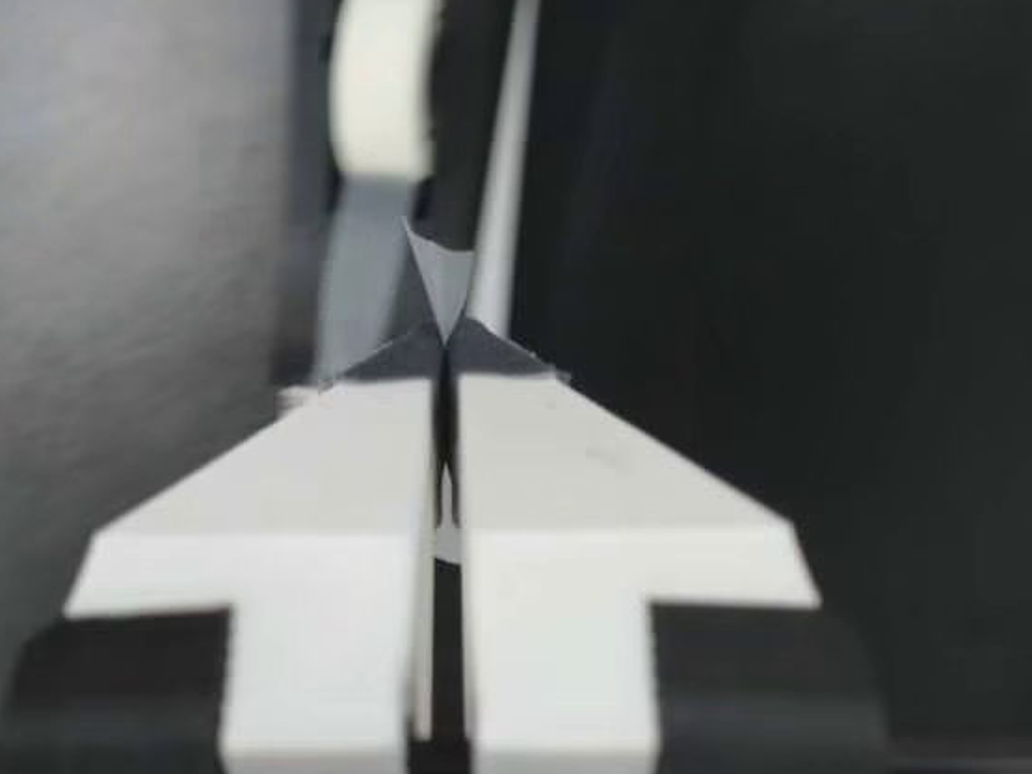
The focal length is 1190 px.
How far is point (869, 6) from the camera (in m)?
0.313
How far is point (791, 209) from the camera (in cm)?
32.5
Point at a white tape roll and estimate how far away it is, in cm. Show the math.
Position in the image: (389, 13)
Edges: (331, 68), (427, 75)
Apparent span = √((427 - 331)² + (75 - 68)²) = 96 px
True span ≈ 2.5 cm
Depth = focal length · true span / apparent span = 1190 · 2.5 / 96 = 31.0 cm
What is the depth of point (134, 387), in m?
0.368
